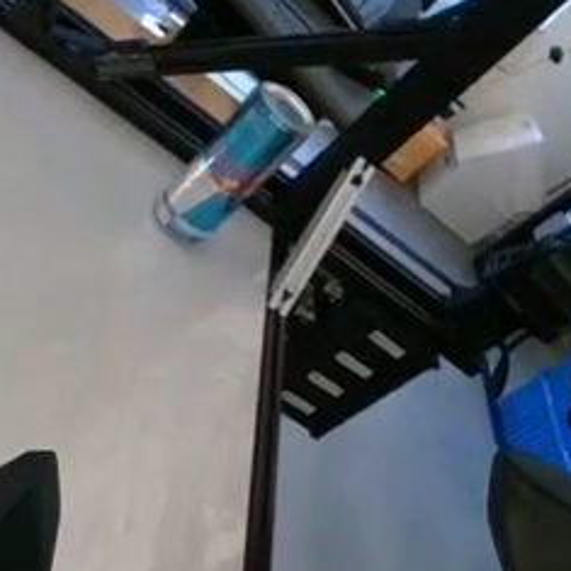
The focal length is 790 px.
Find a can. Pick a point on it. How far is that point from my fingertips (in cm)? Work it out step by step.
Where the fingertips would meet: pixel (272, 483), depth ≈ 11.0 cm
Can: pixel (270, 127), depth ≈ 56.2 cm
Forward = object depth - fingertip depth = 56.2 - 11.0 = 45.2 cm
Right of the fingertips ≈ 4.1 cm
Down from the fingertips ≈ -17.5 cm
Total distance = sqrt(forward^2 + right^2 + down^2) = sqrt(45.2^2 + 4.1^2 + (-17.5)^2) = 48.6 cm
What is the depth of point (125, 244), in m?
0.59
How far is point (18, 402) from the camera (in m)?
0.45
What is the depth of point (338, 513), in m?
1.89
